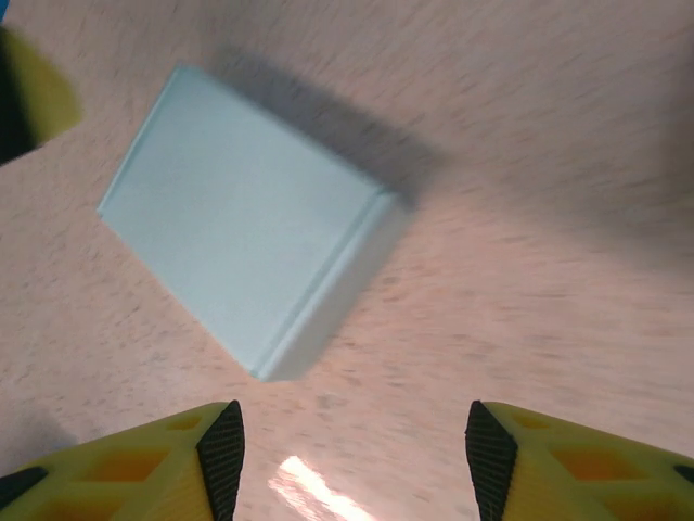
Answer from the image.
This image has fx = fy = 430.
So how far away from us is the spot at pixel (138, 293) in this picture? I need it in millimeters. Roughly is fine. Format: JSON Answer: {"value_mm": 283}
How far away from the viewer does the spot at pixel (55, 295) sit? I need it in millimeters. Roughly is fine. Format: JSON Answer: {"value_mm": 318}
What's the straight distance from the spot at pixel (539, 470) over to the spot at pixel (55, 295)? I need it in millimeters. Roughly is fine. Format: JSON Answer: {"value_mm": 358}
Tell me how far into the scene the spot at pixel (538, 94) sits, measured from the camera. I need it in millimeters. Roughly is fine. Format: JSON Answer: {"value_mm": 196}
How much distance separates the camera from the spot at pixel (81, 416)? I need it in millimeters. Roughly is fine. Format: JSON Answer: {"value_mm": 291}
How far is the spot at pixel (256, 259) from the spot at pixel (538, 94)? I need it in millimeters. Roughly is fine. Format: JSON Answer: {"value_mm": 152}
